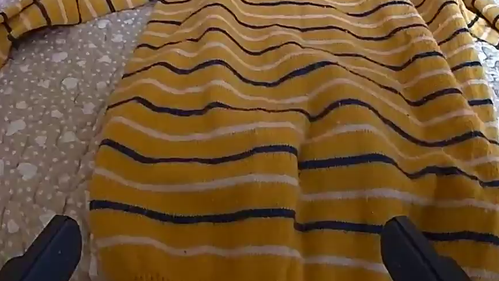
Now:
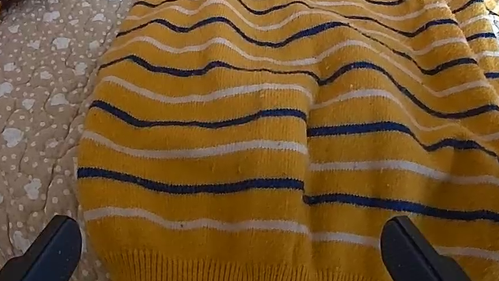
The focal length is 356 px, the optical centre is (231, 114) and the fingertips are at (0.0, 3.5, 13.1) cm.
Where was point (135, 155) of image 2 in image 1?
[142, 189]
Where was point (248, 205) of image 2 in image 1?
[245, 232]
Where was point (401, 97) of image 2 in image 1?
[386, 130]
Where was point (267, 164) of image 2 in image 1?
[262, 195]
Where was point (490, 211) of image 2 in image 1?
[472, 231]
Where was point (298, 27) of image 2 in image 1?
[291, 67]
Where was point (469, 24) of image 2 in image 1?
[455, 54]
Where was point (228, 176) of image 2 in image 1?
[226, 207]
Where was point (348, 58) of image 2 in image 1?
[336, 95]
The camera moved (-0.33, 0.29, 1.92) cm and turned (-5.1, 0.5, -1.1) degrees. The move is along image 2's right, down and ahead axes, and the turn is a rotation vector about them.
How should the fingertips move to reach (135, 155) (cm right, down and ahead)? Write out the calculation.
Match in image 1: (142, 189)
Lens distortion: small
Without the rotation = (142, 189) rotated by (5.1, -0.5, 1.1) degrees = (139, 155)
Disparity in x = 139 - 135 = 4 px, too small to triangulate
Depth by eye ≈ 18.7 cm
Right of the camera ≈ -5.2 cm
Down from the camera ≈ 2.2 cm
Offset = (right, down, depth) - fingertips = (-5.2, 2.2, 18.7) - (0.0, 3.5, 13.1) = (-5.2, -1.3, 5.6) cm
Between the fingers? no
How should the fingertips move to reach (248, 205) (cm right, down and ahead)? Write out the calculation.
Match in image 1: (245, 232)
Lens distortion: small
Without the rotation = (245, 232) rotated by (5.1, -0.5, 1.1) degrees = (240, 198)
Disparity in x = 240 - 248 = -8 px, too small to triangulate
Depth by eye ≈ 16.4 cm
Right of the camera = (x - centre x) * depth / focal length = (248 - 231) * 16.4 / 356 = 0.8 cm
Down from the camera = (y - centre y) * depth / focal length = (205 - 114) * 16.4 / 356 = 4.2 cm
Offset = (right, down, depth) - fingertips = (0.8, 4.2, 16.4) - (0.0, 3.5, 13.1) = (0.8, 0.7, 3.3) cm
Between the fingers? no
